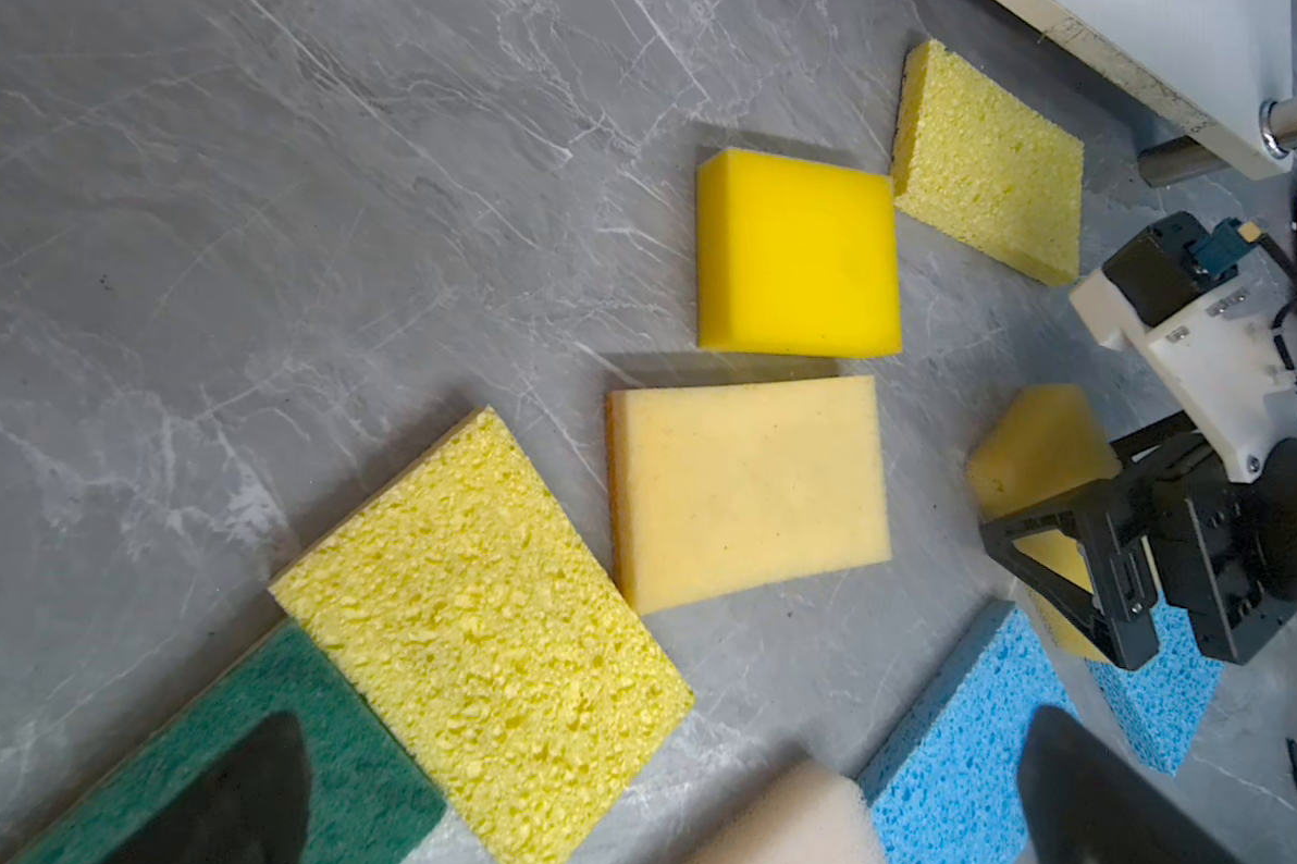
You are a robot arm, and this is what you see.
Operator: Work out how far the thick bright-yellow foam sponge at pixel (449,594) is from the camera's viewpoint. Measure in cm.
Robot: 21.7 centimetres
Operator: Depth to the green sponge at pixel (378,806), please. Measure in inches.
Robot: 7.8 inches
